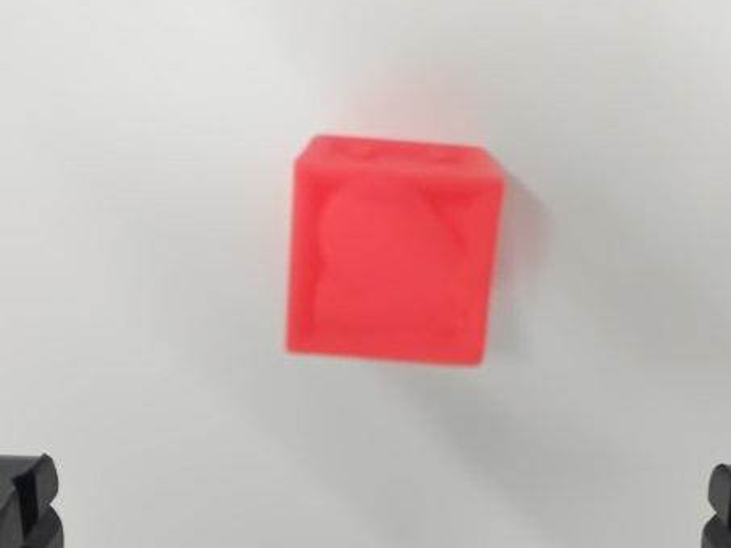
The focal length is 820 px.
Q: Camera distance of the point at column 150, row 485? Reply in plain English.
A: It's about 29.5 centimeters away.
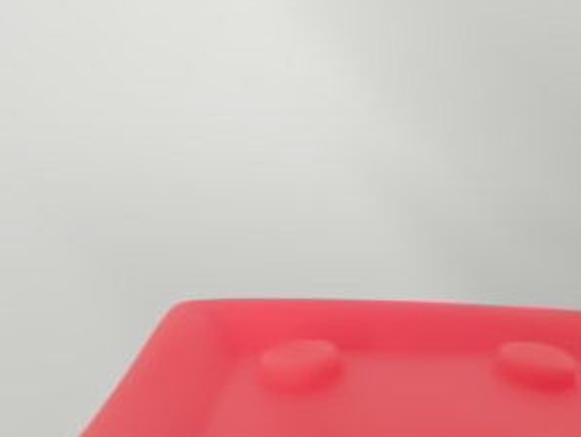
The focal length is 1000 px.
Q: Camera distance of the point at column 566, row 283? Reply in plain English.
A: It's about 23.2 centimeters away.
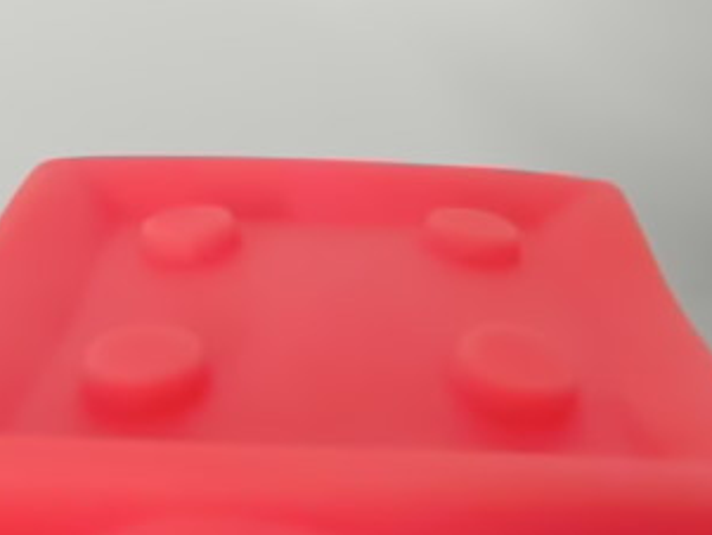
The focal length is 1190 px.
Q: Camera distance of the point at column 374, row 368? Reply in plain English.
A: It's about 7.6 centimeters away.
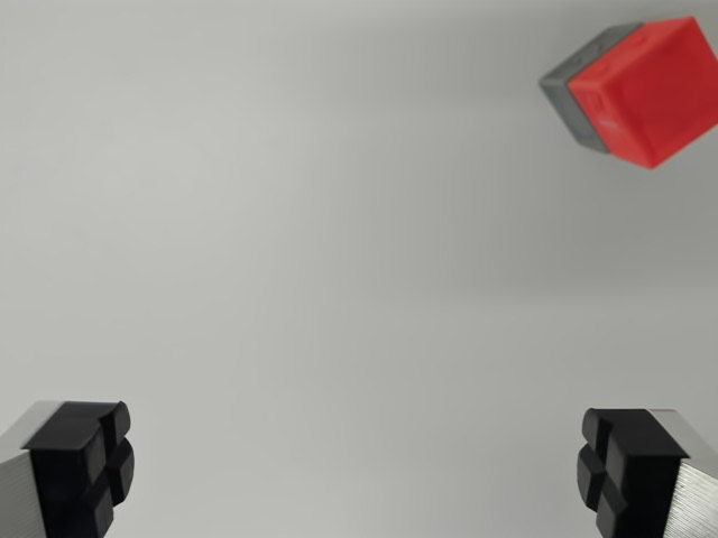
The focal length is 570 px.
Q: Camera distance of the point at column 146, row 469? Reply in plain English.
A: It's about 48.8 centimeters away.
